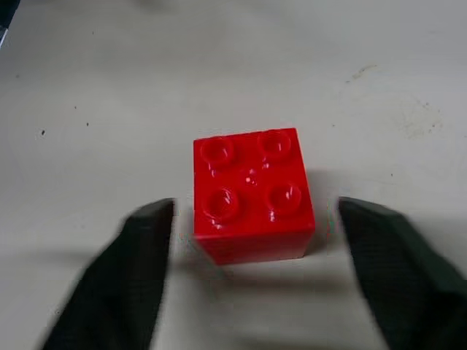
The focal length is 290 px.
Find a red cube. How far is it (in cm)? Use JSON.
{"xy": [253, 208], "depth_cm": 7.8}
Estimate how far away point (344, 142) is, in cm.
12.1
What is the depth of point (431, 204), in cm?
10.5
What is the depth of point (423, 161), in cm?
11.4
